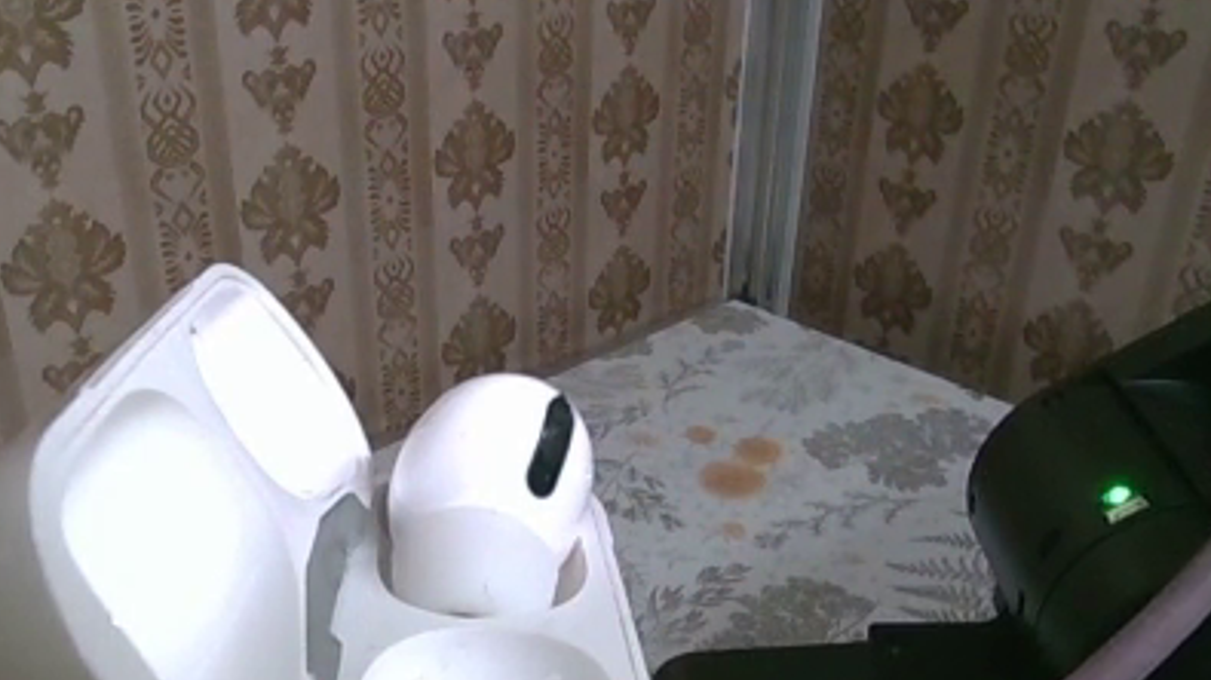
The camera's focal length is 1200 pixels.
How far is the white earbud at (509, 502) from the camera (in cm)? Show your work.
True span ≈ 1.4 cm
Edges: (397, 468), (579, 524)
Span in the image = √((579 − 397)² + (524 − 468)²) = 190 px
Depth = focal length × true span ÷ span in the image = 1200 × 1.4 ÷ 190 = 8.8 cm
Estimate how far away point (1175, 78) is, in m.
0.713
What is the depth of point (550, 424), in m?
0.089
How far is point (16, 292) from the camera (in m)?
0.624
